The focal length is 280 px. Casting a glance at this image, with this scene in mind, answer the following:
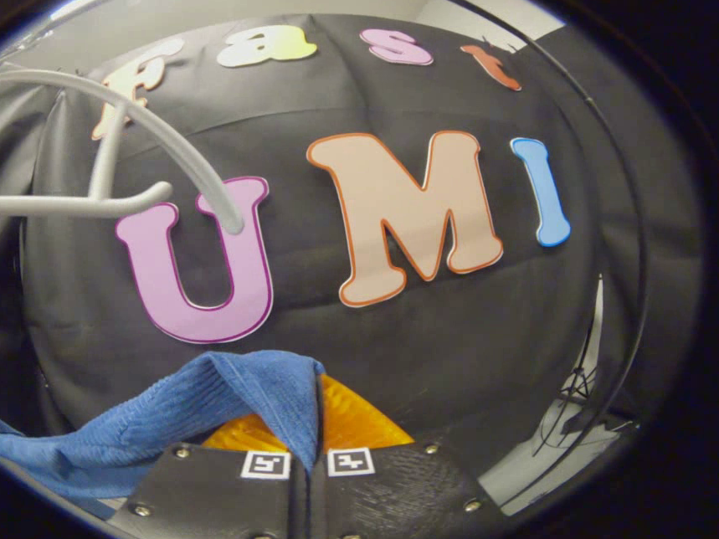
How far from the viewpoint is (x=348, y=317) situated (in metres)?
0.431

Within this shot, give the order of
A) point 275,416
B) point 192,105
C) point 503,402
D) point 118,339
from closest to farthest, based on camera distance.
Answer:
point 275,416 < point 118,339 < point 192,105 < point 503,402

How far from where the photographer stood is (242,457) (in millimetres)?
58

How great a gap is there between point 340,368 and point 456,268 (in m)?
0.288

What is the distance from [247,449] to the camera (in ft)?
0.225

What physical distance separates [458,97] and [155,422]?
796mm

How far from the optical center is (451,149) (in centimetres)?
47.3

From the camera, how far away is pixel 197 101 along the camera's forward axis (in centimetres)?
37.7

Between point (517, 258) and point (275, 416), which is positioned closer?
point (275, 416)

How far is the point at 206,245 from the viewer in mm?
388

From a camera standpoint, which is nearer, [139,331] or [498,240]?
[139,331]

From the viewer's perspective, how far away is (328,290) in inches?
16.56

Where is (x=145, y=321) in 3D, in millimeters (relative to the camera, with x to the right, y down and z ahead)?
(-376, 111, 357)

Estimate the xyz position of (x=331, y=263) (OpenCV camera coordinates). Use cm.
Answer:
(-4.4, -1.1, 42.0)

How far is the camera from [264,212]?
0.399 m

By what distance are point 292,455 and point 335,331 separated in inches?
14.17

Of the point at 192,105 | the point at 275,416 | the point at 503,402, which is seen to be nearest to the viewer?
the point at 275,416

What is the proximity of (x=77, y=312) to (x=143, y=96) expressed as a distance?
0.591 m

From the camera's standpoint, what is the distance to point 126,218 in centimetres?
35.3

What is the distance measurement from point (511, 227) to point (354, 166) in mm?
368

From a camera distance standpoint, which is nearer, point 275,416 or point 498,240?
point 275,416

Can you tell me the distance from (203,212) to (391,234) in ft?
1.053

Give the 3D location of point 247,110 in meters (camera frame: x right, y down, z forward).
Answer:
(-0.196, -0.348, 0.395)
